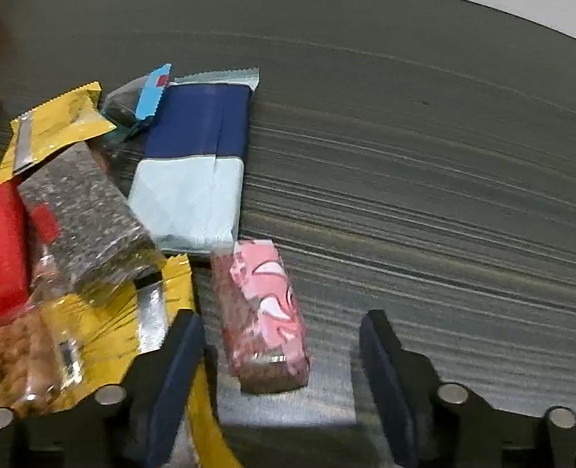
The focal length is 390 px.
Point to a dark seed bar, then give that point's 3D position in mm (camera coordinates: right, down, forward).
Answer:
(84,213), at (-75, -7, 131)

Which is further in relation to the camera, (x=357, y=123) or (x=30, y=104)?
(x=30, y=104)

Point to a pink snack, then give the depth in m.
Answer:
[265,315], 0.124 m

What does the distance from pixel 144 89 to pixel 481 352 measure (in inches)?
8.40

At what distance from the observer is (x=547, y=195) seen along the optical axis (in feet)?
0.61

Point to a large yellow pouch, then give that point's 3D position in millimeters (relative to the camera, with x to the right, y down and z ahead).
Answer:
[211, 448], at (-25, 72, 116)

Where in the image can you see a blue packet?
(199, 143)

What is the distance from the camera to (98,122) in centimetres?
18.2

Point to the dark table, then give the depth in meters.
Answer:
(503, 180), 0.192 meters

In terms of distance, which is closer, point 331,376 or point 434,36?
point 331,376

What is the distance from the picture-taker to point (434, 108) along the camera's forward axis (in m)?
0.22

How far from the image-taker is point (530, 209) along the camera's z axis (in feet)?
0.60

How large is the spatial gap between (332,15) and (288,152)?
165 millimetres

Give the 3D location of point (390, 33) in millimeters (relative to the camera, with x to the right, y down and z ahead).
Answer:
(81, -157, 271)

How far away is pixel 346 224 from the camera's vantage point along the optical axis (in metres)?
0.18

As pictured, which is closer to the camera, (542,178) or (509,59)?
(542,178)

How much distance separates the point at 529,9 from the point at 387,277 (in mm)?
347

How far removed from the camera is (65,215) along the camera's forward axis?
0.13 m

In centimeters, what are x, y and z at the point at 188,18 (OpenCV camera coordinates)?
(-8.4, -18.4, 29.1)

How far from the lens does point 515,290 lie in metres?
0.16

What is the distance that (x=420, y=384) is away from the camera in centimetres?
8.3

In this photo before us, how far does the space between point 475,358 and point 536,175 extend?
0.12 meters
